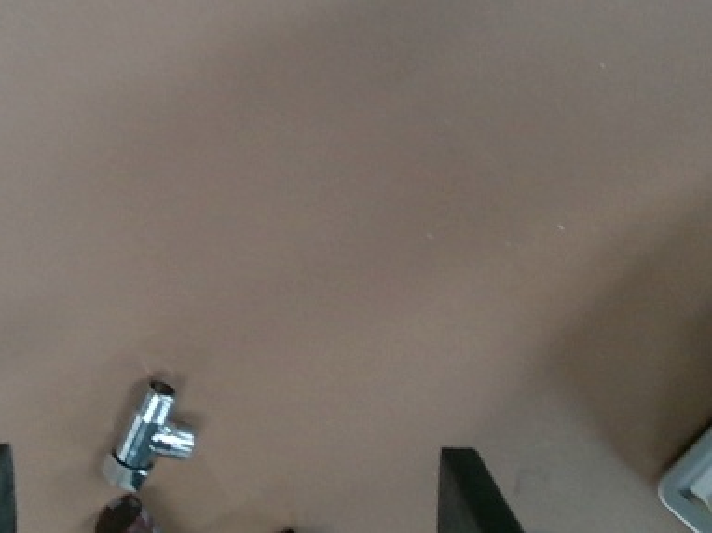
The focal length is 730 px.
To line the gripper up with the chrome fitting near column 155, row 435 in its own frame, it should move 2.1 inches left and 3.0 inches down.
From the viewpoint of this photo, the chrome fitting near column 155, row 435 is 15.2 inches away.
